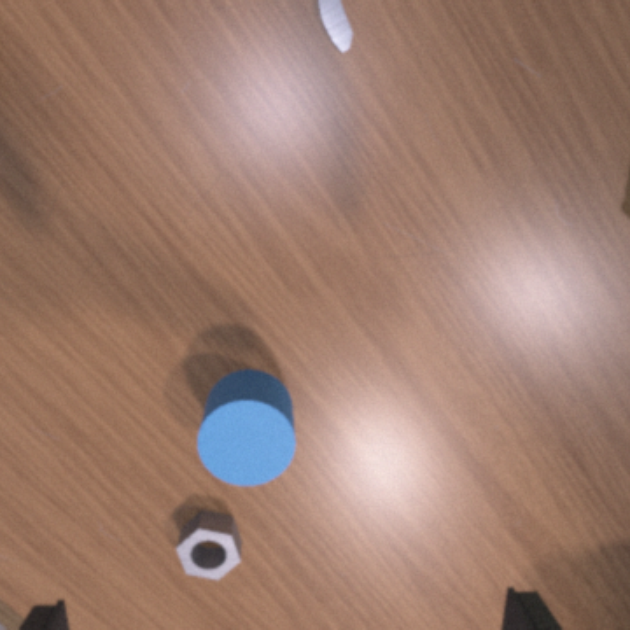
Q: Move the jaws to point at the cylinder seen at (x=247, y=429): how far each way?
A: Move the gripper 11 millimeters to the left and 3 millimeters up.
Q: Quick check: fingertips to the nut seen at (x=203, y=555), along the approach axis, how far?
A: Close to 80 millimeters.
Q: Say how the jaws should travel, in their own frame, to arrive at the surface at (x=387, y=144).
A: Shift 30 millimeters to the right, 81 millimeters up and 85 millimeters forward.
